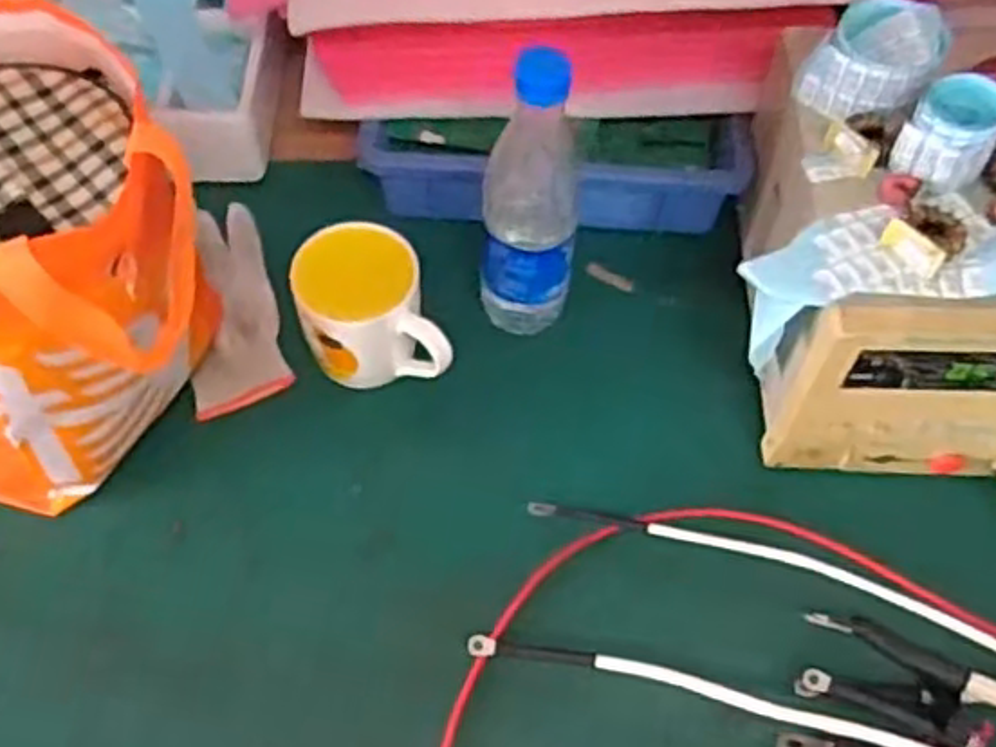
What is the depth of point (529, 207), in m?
0.65
